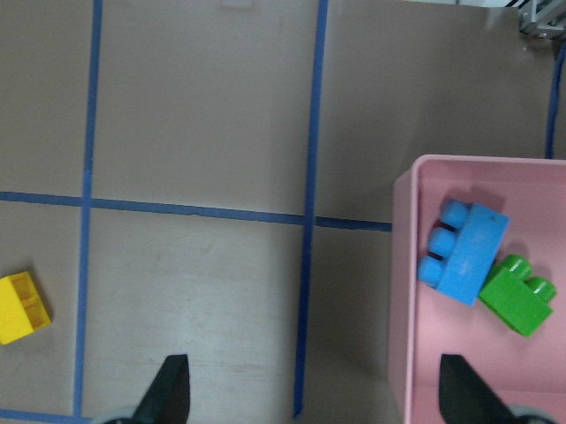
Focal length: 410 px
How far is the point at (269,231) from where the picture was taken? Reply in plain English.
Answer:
The camera is separated from the point at (269,231) by 43.7 cm.
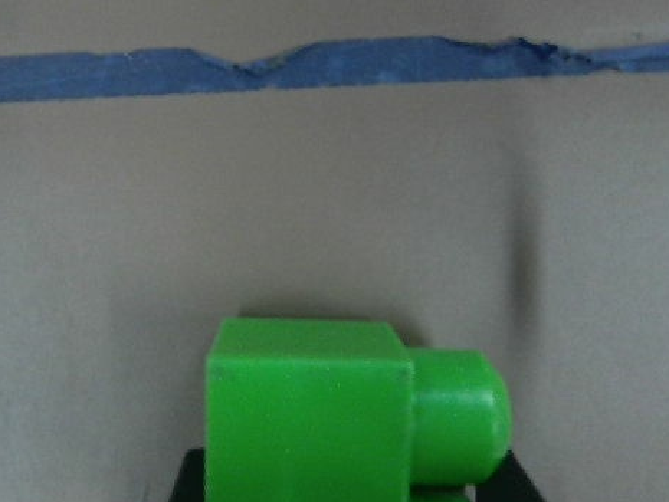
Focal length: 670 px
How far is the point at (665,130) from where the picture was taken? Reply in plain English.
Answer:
The camera is separated from the point at (665,130) by 15.7 cm.
